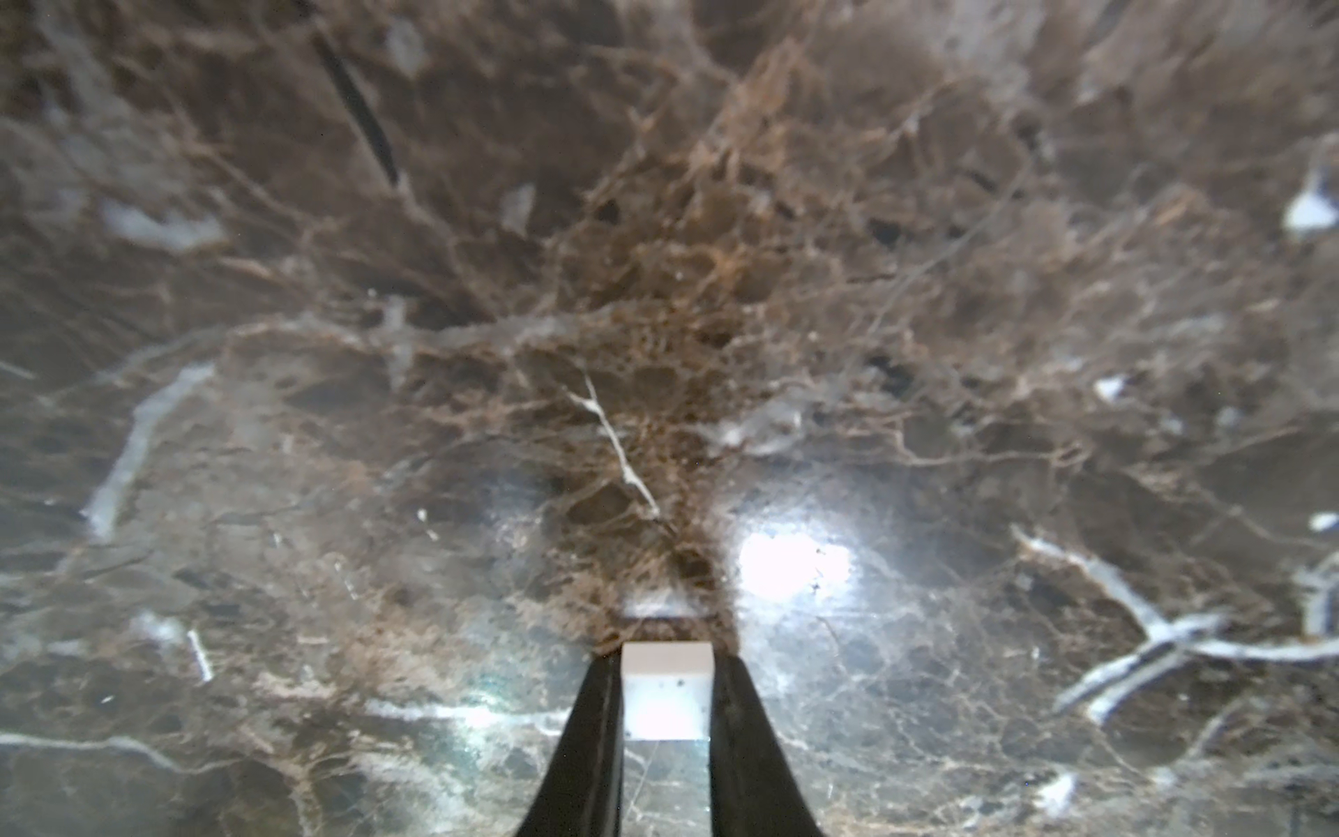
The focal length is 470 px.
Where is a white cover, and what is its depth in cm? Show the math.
Pixel: (664, 699)
Endpoints: (667, 642), (667, 741)
Size in pixels = 741 - 642 = 99 px
Real size ≈ 1.8 cm
Depth = focal length · real size / size in pixels = 470 · 1.8 / 99 = 8.5 cm
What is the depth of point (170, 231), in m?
0.06
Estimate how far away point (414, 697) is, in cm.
9.7
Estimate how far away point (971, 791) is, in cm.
11.2
